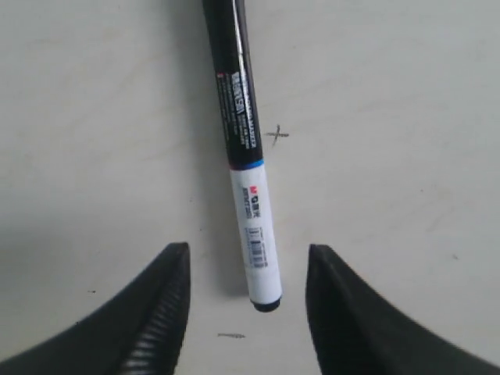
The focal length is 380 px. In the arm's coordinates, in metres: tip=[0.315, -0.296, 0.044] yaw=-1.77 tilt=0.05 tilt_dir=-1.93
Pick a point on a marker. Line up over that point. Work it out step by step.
Marker: pixel (247, 180)
Where the gripper would land: (247, 211)
Gap right in the picture ≈ 0.000 m
Gap up in the picture ≈ 0.013 m
Picture right, in the arm's axes = (cos(yaw), sin(yaw)) = (cos(-1.77), sin(-1.77)) = (-0.198, -0.980)
Picture up, in the arm's axes = (-sin(yaw), cos(yaw)) = (0.980, -0.198)
Move = gap right · picture right + gap up · picture up = 0.000 · (-0.198, -0.980) + 0.013 · (0.980, -0.198) = (0.013, -0.003) m
New position = tip + move = (0.315, -0.296) + (0.013, -0.003) = (0.328, -0.299) m
Length of the move = √(0.013² + (-0.003)²) = 0.013 m
Lined up before the move (within 0.02 m)? 0.013 < 0.02, so yes
